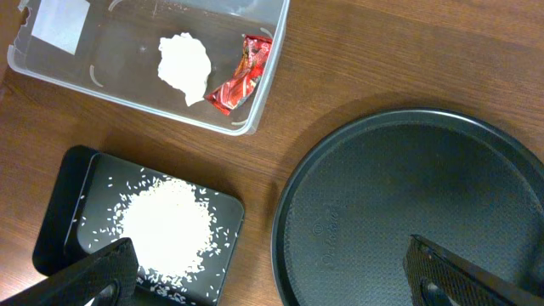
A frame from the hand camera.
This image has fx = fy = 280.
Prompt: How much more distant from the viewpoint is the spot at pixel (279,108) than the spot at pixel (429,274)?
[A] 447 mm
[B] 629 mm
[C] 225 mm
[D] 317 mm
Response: D

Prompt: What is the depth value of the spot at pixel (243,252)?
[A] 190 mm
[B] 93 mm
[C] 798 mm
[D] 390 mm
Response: D

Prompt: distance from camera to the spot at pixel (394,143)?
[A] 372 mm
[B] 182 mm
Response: A

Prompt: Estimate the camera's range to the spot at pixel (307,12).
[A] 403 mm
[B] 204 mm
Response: A

